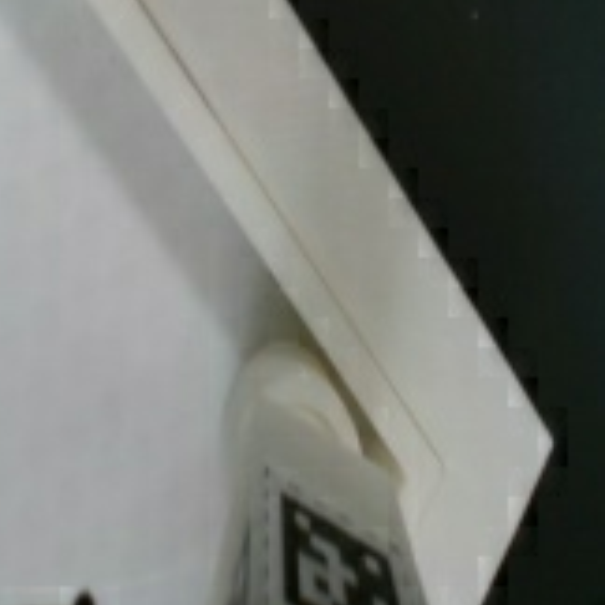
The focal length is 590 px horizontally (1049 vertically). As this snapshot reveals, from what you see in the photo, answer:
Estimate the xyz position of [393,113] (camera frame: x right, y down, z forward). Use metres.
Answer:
(0.025, -0.029, 0.161)

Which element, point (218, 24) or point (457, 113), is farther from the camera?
point (457, 113)

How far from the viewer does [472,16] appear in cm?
16.3

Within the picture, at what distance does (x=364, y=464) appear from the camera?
0.120m

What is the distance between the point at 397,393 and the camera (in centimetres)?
13.7

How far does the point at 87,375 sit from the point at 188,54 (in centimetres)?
5.7

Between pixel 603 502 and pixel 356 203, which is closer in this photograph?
pixel 356 203

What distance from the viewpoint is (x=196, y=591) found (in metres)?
0.159

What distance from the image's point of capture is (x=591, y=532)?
17.9 cm

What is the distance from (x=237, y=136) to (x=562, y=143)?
0.320 feet

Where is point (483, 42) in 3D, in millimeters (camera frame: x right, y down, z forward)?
(50, -40, 164)

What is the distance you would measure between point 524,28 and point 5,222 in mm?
139

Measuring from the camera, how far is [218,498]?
15.9 cm

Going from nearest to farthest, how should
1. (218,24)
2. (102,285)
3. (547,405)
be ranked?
(218,24) < (102,285) < (547,405)

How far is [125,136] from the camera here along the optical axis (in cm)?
14.8

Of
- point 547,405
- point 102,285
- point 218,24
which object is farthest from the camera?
point 547,405

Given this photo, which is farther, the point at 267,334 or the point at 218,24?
the point at 267,334

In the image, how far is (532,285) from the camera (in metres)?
0.171

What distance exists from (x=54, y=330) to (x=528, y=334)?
0.427 feet

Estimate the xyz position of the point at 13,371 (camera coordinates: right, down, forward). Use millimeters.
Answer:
(-72, 10, 148)

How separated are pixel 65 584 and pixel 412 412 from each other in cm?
9.4

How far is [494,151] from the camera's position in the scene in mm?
166

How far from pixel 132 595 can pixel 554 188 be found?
0.134 m
